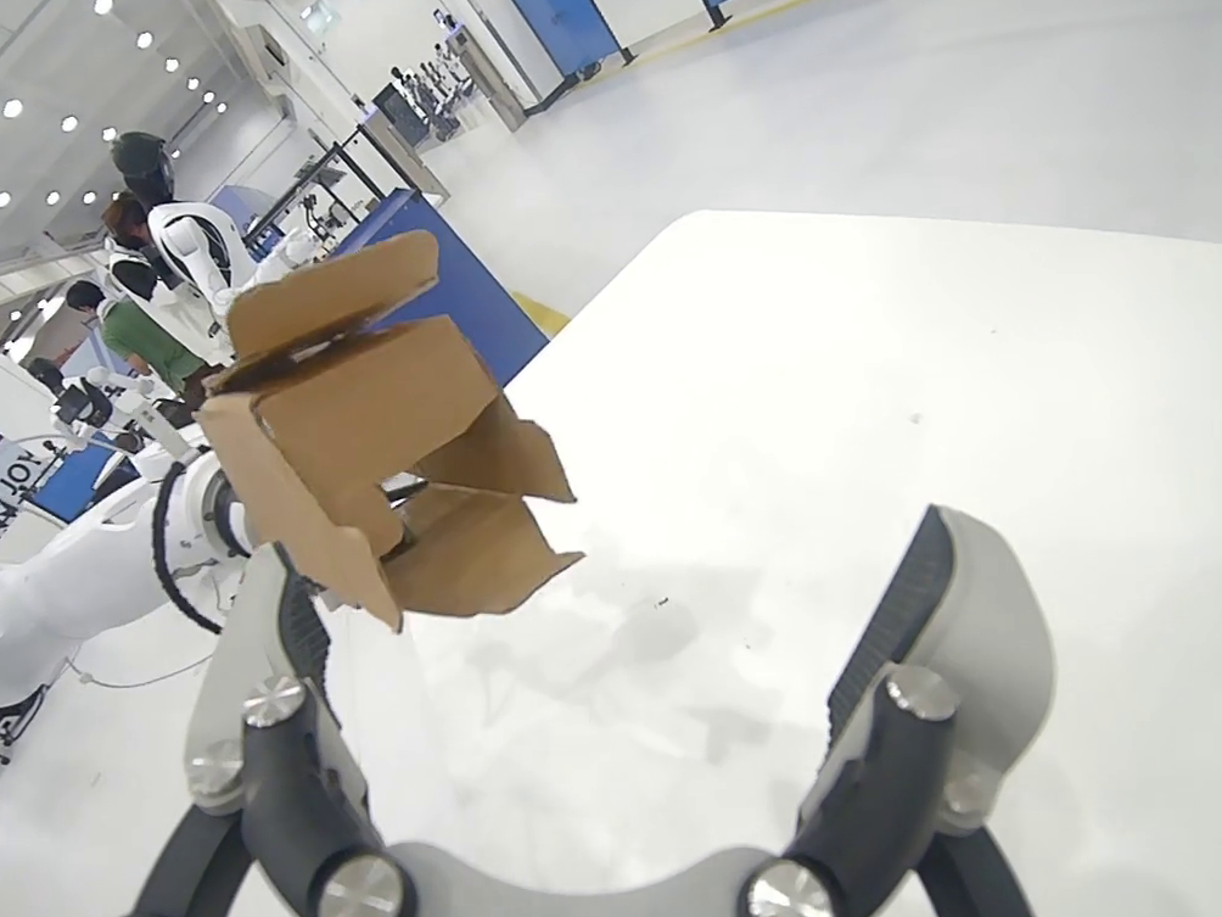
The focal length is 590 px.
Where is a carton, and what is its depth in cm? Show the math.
Location: (332, 403)
Edges: (295, 272), (467, 615)
Span in the image = √((467 − 295)² + (615 − 272)²) = 384 px
Actual span ≈ 12.7 cm
Distance from the camera = focal length × actual span / span in the image = 590 × 12.7 / 384 = 19.5 cm
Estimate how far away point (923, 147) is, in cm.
169.9
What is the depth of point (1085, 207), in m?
1.222
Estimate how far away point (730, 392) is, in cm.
51.0
